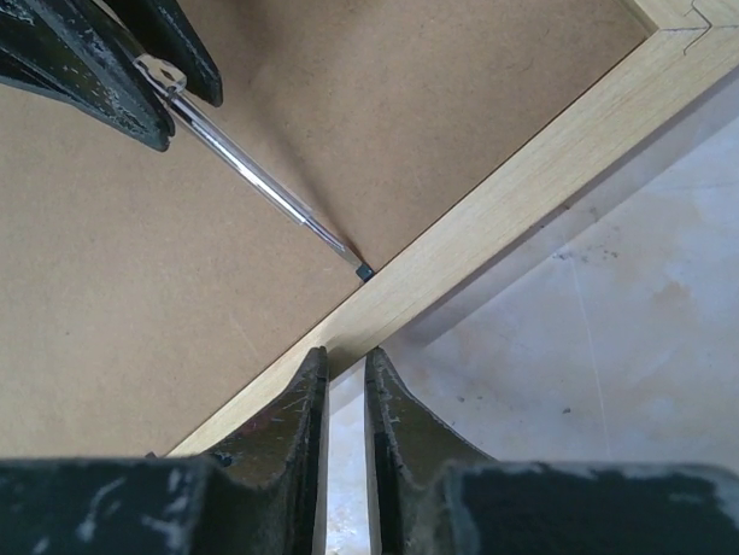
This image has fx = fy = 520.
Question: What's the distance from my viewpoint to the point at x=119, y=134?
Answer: It's roughly 0.180 m from the lens.

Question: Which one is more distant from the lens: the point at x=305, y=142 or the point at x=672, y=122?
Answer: Looks like the point at x=305, y=142.

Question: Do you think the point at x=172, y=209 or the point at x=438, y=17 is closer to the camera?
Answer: the point at x=438, y=17

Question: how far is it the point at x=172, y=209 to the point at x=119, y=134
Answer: Roughly 0.034 m.

